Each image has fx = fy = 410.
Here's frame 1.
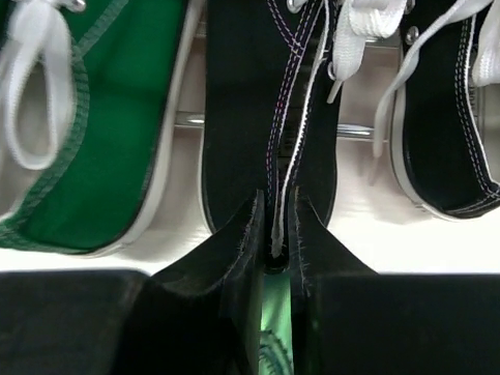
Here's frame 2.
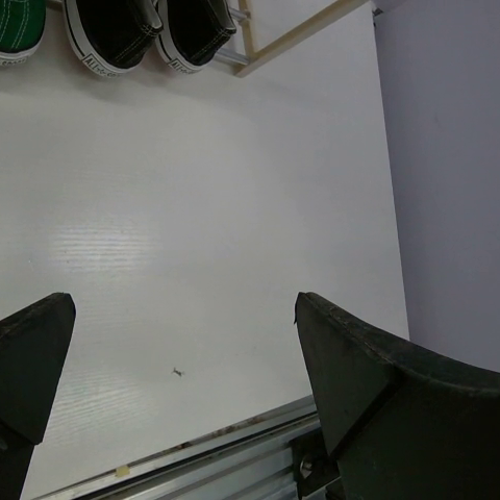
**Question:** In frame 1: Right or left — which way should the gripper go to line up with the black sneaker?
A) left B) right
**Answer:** B

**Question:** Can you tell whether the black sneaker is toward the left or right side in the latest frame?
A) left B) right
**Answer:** A

